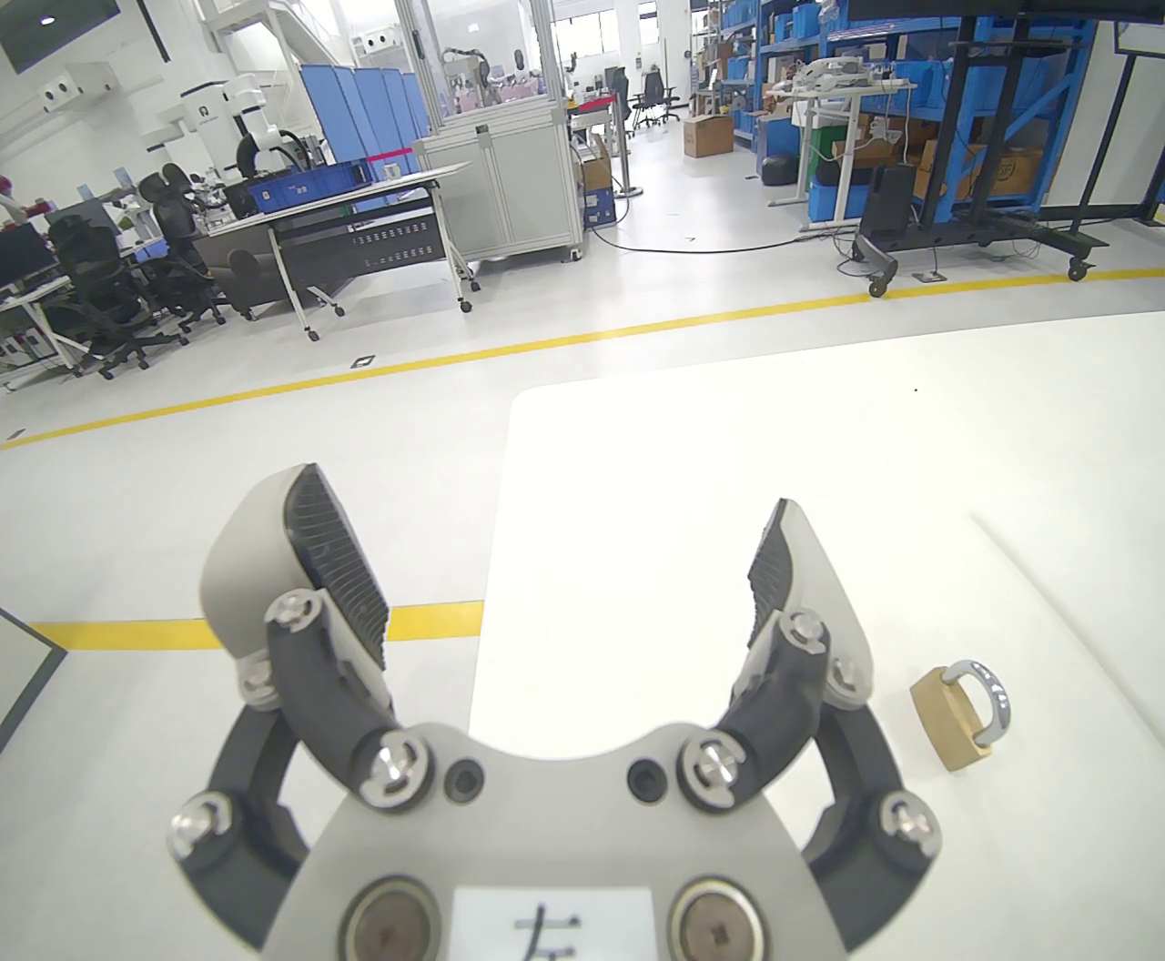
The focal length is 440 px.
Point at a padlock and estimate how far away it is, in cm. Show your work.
Pixel: (954, 721)
Edges: (943, 667), (987, 754)
Size in the image = sqrt((987 - 943)**2 + (754 - 667)**2) = 97 px
Physical size ~ 4.3 cm
Depth = focal length * physical size / size in the image = 440 * 4.3 / 97 = 19.5 cm
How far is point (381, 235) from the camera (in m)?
2.57
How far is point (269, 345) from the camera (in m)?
2.85
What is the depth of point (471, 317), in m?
2.57
